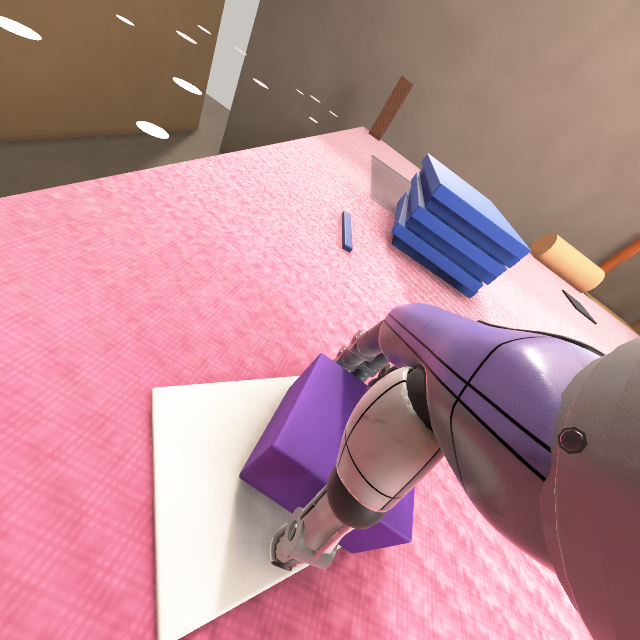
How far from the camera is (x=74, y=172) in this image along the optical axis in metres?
1.319

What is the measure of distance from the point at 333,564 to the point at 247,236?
0.295m

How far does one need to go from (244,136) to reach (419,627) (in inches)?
103.49

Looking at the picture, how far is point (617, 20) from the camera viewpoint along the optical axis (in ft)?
4.600

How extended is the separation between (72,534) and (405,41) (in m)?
2.371

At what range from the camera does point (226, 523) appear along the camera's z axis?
5.53 inches

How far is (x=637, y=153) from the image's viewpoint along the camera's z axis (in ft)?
5.412

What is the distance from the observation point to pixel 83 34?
125.6 centimetres

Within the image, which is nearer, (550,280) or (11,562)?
(11,562)

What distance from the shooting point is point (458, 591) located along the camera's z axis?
181 mm

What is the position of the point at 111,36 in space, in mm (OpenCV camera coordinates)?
(-1010, -1373, 1360)

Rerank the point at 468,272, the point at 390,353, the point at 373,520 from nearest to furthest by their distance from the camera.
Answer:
the point at 373,520 → the point at 390,353 → the point at 468,272

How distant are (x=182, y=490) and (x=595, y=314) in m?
1.954

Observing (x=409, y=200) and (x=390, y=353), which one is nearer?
(x=390, y=353)

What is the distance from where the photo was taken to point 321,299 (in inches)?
12.26

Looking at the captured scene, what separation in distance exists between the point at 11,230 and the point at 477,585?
39.1 cm

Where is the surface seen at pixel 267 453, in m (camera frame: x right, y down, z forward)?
(-0.024, 0.062, 0.130)

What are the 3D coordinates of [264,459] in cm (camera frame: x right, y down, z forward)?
(-2.6, 6.6, 13.3)

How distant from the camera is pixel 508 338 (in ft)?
0.224

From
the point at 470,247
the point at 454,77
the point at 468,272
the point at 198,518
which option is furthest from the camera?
the point at 454,77

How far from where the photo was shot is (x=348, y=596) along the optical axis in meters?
0.150

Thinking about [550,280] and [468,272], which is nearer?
[468,272]

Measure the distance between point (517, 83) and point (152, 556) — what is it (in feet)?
7.930
